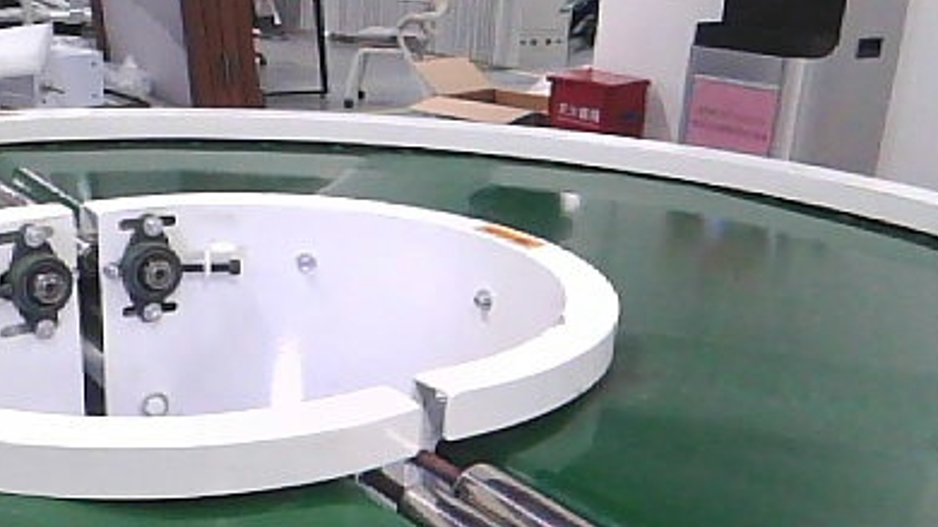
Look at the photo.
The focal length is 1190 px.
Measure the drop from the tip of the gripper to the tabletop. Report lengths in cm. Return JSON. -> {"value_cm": 23.5}
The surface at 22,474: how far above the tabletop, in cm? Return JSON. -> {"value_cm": 1.8}
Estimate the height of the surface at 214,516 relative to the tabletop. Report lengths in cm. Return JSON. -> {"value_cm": 0.0}
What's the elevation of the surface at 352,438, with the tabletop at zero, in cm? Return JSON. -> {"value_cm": 3.0}
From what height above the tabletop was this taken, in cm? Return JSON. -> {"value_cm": 30.7}
